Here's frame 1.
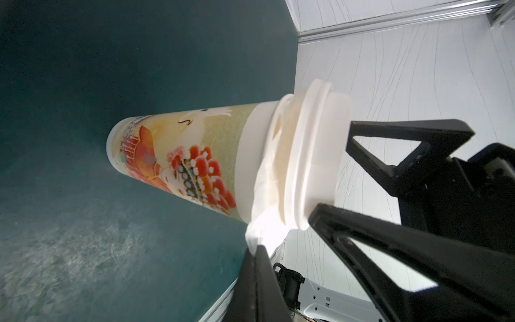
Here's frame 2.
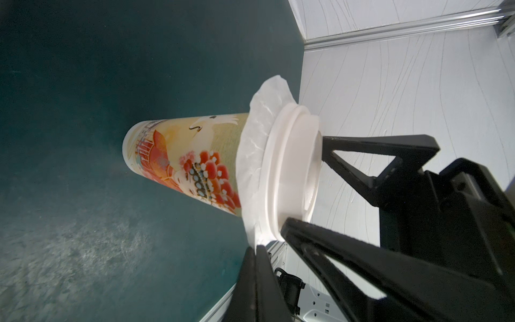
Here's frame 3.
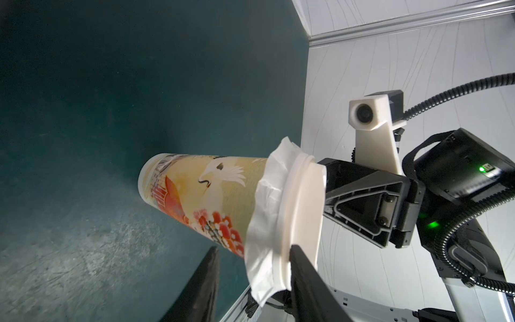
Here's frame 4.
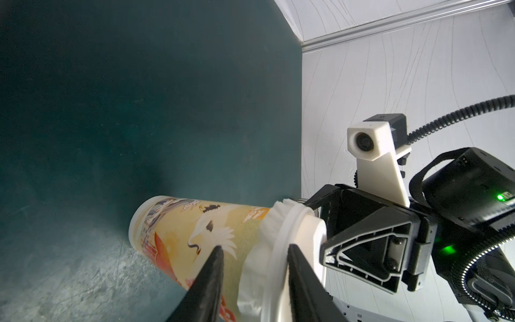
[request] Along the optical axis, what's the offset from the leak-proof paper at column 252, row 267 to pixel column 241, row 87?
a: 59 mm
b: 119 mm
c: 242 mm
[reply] c
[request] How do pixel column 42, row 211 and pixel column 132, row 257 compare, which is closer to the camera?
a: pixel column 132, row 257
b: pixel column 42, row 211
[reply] b
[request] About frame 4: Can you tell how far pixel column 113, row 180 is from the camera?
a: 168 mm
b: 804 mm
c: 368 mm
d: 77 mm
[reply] a
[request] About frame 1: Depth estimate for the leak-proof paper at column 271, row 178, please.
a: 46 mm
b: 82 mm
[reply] b
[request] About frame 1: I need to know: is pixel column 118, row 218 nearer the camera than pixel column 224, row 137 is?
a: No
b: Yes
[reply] a
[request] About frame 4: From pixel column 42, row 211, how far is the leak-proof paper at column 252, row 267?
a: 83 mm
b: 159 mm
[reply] b
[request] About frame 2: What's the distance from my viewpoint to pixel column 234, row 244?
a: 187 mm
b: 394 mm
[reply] b
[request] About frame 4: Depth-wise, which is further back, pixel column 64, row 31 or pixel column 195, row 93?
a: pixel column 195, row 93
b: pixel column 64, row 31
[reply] a
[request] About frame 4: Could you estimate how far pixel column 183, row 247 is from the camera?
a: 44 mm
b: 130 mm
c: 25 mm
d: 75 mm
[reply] b
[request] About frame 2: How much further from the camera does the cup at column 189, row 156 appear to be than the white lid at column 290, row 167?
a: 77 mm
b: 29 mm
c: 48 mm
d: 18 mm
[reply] b
